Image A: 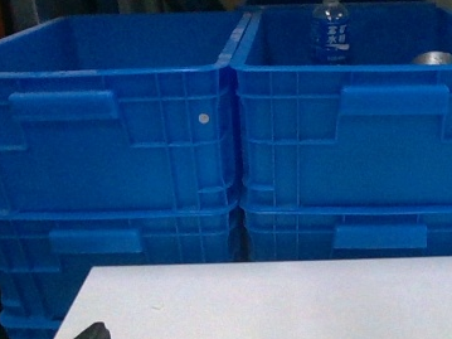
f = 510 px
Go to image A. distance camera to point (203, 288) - 53 centimetres
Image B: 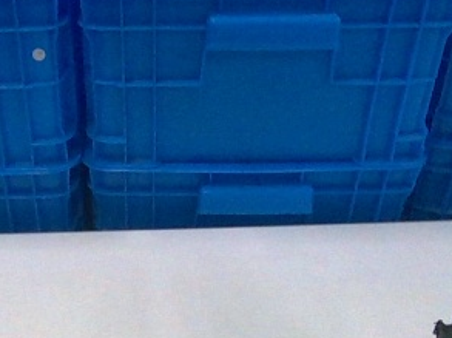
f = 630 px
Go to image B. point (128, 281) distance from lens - 50 centimetres
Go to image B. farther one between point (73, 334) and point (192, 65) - point (192, 65)
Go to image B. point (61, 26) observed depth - 49 centimetres
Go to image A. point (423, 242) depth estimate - 54 centimetres
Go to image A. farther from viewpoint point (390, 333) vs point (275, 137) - point (275, 137)
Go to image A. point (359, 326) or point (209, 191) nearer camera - point (359, 326)
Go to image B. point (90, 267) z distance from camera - 52 centimetres
